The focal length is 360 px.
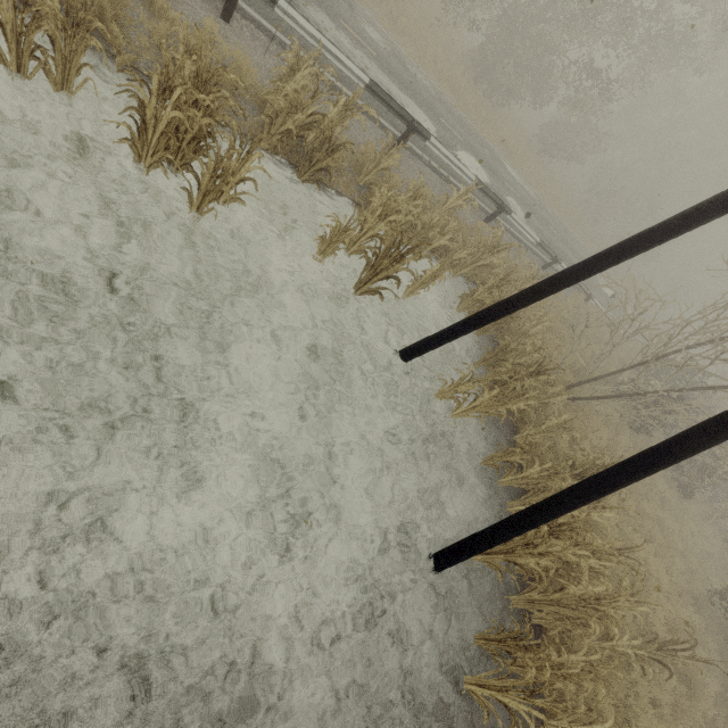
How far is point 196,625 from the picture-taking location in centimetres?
371

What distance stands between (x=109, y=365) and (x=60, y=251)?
152cm

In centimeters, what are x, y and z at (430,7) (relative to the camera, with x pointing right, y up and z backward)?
(423, 2267, -2314)

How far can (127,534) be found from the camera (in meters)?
3.65

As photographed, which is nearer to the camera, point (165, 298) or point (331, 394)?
point (165, 298)

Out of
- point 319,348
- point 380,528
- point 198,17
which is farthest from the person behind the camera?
point 198,17

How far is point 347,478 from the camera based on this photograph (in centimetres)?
559

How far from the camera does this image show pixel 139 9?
6078 mm

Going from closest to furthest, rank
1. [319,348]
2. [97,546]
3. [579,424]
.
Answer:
[97,546] < [319,348] < [579,424]

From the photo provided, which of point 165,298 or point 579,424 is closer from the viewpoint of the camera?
point 165,298

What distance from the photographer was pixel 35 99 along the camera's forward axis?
4.85 meters

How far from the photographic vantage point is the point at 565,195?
31.7 meters

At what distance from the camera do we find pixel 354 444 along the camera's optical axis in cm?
595

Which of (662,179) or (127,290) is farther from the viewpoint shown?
(662,179)

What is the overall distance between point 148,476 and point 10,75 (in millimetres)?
5264

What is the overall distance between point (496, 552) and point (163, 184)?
806 cm

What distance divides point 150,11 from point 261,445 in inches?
299

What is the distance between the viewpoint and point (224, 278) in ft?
18.5

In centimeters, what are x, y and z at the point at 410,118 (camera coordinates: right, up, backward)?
(130, 691, -1027)

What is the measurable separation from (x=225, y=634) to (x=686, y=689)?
11.9 metres

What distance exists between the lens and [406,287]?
8.95m

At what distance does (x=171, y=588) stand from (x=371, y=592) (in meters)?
2.64

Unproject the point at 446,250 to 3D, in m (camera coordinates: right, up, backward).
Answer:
(2.42, 3.32, -10.69)
